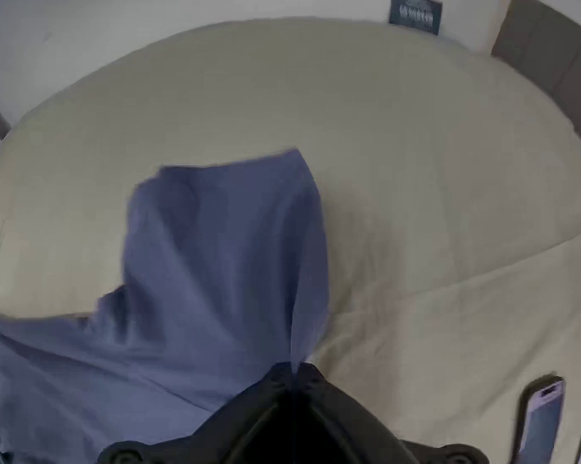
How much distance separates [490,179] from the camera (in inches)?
7.76

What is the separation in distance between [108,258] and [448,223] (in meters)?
0.307

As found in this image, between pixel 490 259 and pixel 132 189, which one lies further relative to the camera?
pixel 132 189

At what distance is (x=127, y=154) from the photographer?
237 mm

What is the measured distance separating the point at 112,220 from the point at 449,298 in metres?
0.306

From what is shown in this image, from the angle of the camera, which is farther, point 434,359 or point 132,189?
point 132,189

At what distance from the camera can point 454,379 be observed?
12.4 centimetres

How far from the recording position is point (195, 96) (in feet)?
0.921

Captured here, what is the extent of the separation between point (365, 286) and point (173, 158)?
21.8 cm

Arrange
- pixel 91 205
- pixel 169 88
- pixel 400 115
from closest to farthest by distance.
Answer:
pixel 91 205
pixel 400 115
pixel 169 88

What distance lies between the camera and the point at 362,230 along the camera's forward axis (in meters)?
0.178

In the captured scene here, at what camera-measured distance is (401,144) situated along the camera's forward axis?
21.8cm

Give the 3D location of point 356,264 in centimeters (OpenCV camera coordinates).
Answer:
(4.8, 2.3, 16.7)

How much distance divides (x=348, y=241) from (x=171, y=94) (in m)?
0.331

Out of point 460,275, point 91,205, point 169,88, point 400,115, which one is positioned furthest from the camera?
point 169,88

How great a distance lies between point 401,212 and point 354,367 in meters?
0.126

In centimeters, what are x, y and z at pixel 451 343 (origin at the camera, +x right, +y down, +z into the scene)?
(11.9, 7.9, 13.6)

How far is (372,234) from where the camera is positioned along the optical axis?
0.176 meters

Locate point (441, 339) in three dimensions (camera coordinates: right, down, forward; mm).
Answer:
(110, 76, 138)

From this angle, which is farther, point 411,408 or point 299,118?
point 299,118

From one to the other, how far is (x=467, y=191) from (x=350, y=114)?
0.147 metres

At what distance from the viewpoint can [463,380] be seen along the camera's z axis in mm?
123

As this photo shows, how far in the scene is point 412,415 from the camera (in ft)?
0.383
